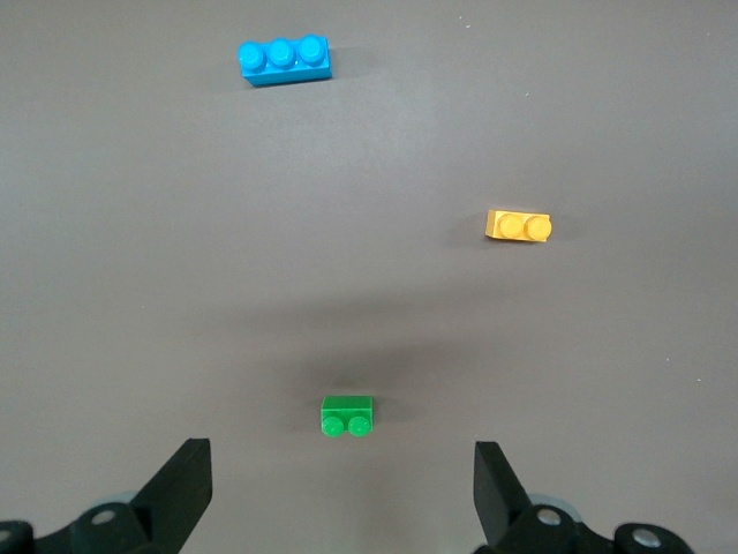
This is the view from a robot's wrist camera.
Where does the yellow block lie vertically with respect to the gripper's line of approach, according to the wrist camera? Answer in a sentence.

In the end effector frame, the vertical misalignment between the approach axis and the yellow block is 95 millimeters up.

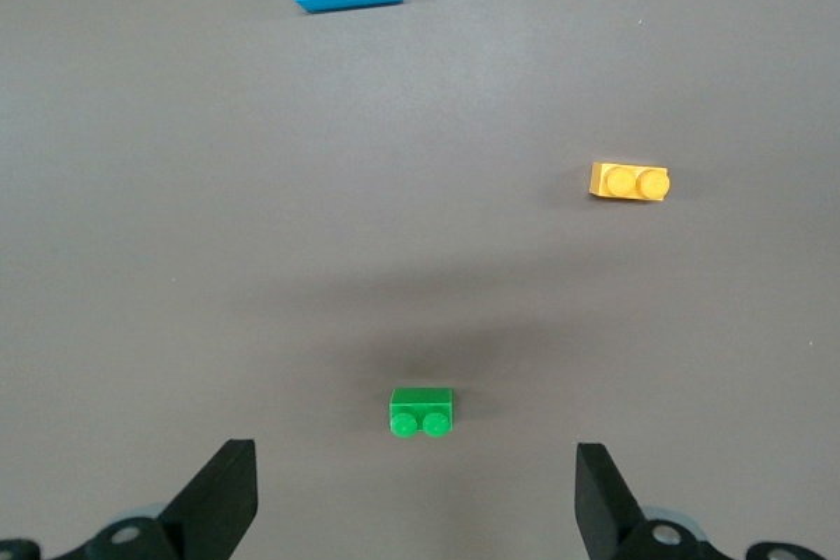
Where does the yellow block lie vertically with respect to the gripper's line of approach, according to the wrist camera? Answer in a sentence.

In the end effector frame, the vertical misalignment between the approach axis and the yellow block is 95 millimeters up.

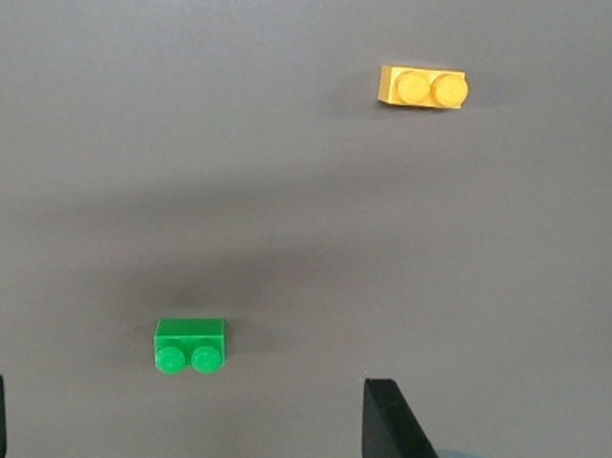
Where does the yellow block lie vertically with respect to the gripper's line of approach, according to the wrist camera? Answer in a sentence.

In the end effector frame, the vertical misalignment between the approach axis and the yellow block is 93 millimeters up.

